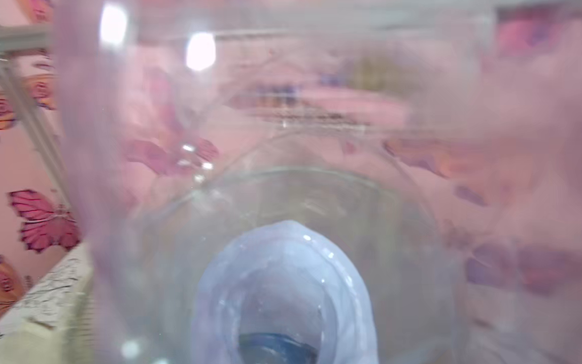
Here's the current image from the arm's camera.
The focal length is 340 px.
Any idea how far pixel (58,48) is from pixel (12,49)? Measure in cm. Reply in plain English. I get 14.5 cm.
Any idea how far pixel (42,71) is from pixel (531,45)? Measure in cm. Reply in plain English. I get 75.8 cm.
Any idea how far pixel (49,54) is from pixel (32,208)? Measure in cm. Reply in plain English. I get 31.6 cm.
